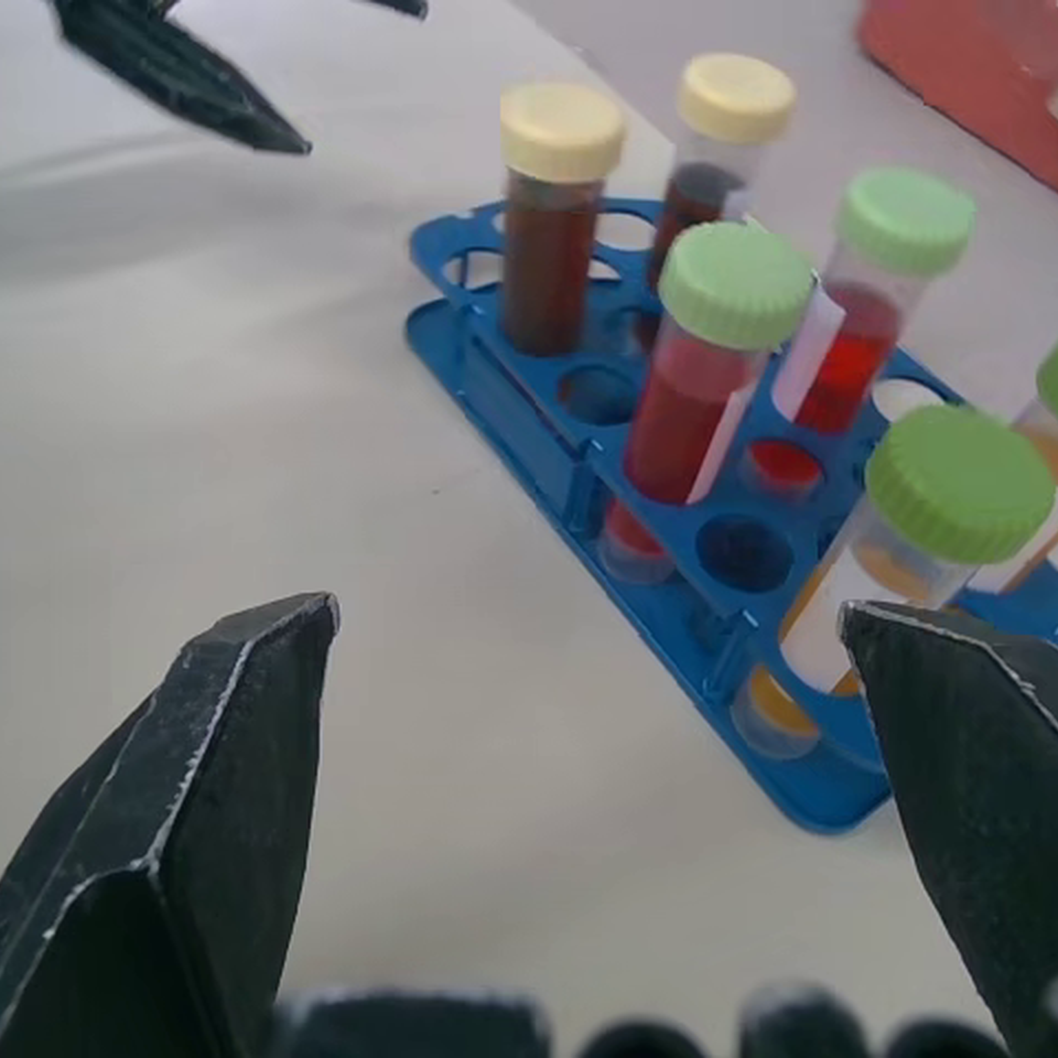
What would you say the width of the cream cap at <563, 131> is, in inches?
Best guess: 1.3 in.
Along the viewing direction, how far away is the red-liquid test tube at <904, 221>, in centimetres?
It's roughly 22.3 cm from the lens.
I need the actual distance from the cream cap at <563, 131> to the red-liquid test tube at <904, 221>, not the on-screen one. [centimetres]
About 9.2 cm, straight-line.
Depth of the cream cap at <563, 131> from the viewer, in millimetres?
The depth is 229 mm.
